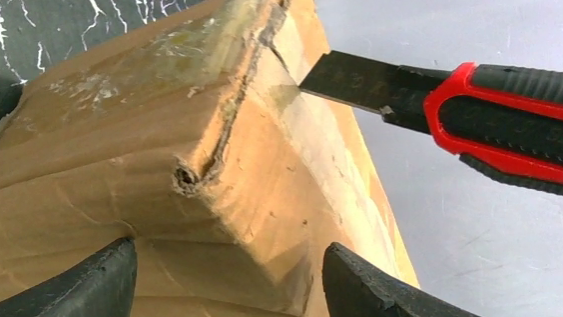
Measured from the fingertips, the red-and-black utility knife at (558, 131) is 10.3 cm away.
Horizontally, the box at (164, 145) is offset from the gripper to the left.
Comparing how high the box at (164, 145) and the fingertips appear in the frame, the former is higher.
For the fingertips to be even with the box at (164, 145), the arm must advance 1.1 cm.
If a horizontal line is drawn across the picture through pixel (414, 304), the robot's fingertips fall above it.
